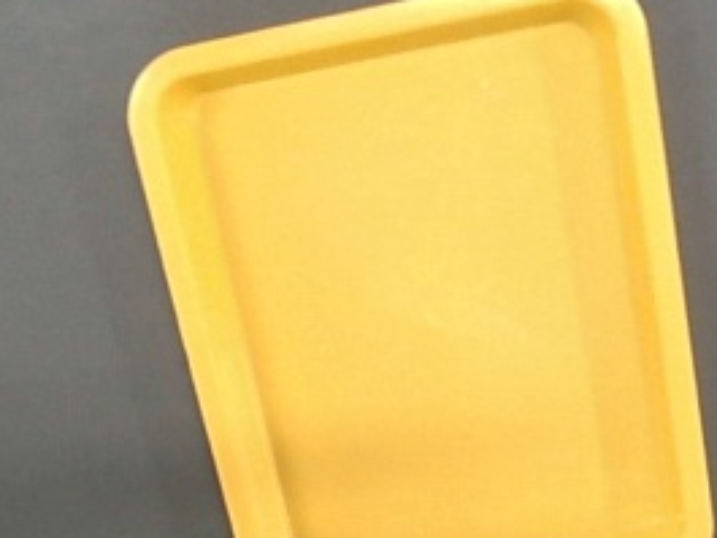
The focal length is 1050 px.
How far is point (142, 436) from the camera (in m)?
0.62
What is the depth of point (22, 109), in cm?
57.2
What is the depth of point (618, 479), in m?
0.60
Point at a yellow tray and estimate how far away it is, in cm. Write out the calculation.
Pixel: (428, 296)
Edges: (188, 360), (680, 265)
Size in pixels = sqrt((680 - 188)^2 + (360 - 265)^2) = 501 px
True size: about 26.7 cm
Depth = focal length * true size / size in pixels = 1050 * 26.7 / 501 = 56.0 cm
